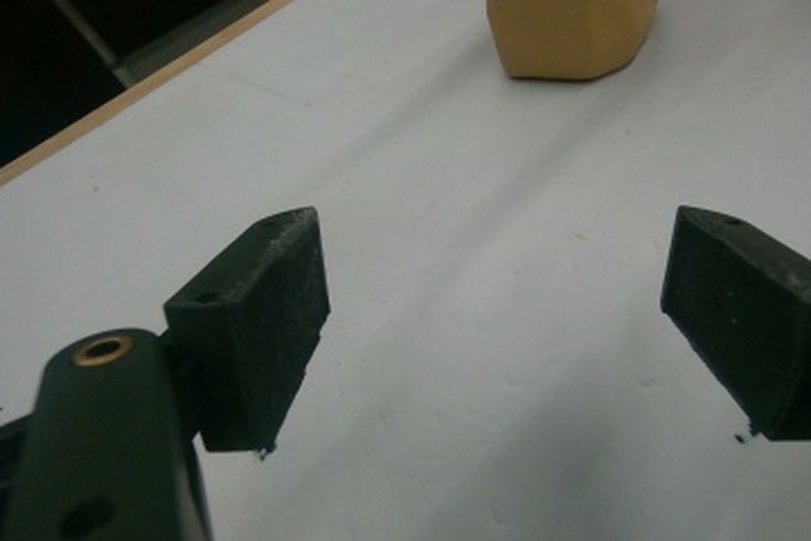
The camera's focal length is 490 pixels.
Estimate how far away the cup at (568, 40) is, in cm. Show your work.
Physical size ≈ 6.4 cm
Opposite edges: (496, 40), (643, 40)
Size in pixels = 643 - 496 = 147 px
Distance = focal length * physical size / size in pixels = 490 * 6.4 / 147 = 21.3 cm
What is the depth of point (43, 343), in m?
0.201
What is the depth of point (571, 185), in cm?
18.3
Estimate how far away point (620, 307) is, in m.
0.146
